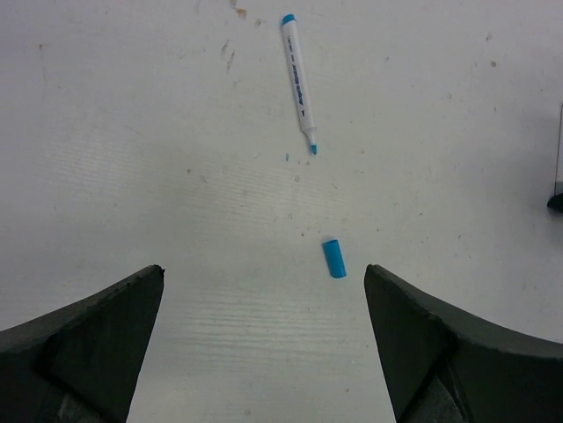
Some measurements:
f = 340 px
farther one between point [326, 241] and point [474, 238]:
point [474, 238]
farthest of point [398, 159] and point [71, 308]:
point [398, 159]
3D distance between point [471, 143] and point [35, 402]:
37.3 cm
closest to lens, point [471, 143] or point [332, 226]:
point [332, 226]
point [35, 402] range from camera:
7.0 cm
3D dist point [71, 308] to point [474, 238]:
34.5 cm
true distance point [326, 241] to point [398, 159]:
10.2 cm
